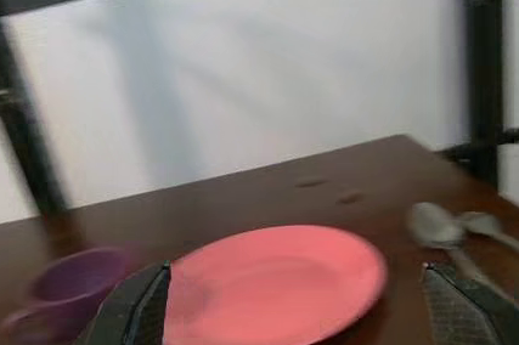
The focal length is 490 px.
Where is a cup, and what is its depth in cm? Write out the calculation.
Pixel: (65, 297)
Edges: (28, 342), (102, 247)
Apparent size = √((102 - 28)² + (342 - 247)²) = 120 px
True size ≈ 10.2 cm
Distance = focal length × true size / apparent size = 490 × 10.2 / 120 = 41.6 cm
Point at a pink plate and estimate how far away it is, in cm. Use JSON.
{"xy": [272, 290], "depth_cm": 41.7}
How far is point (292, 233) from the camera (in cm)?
48.4
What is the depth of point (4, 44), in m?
0.81
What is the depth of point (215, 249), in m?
0.48
